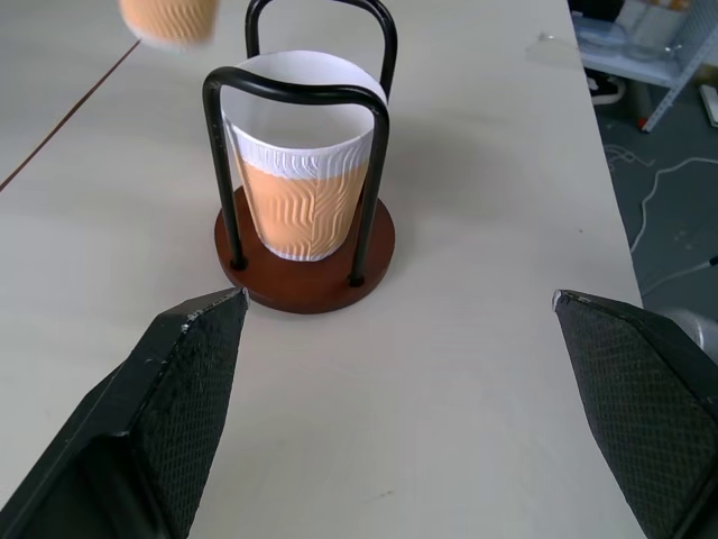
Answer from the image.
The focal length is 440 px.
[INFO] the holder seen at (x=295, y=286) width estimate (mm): 69
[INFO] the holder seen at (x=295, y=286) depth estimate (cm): 23.7
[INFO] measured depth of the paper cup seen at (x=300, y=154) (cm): 17.3
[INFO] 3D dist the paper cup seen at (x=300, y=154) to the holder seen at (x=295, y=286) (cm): 8.4
